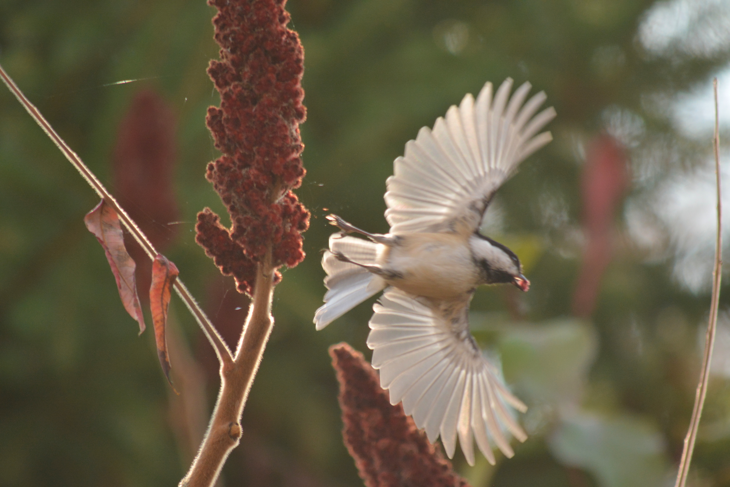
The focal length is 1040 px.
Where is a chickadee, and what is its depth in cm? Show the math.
Position in the image: (439, 268)
Opposite edges: (431, 440), (466, 95)
Size in pixels = √((466 − 431)² + (440 − 95)²) = 347 px
Real size ≈ 17.0 cm
Depth = focal length × real size ÷ size in pixels = 1040 × 17.0 ÷ 347 = 51.0 cm
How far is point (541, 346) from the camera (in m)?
0.68
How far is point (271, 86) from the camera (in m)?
0.38
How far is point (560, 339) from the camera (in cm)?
67.9
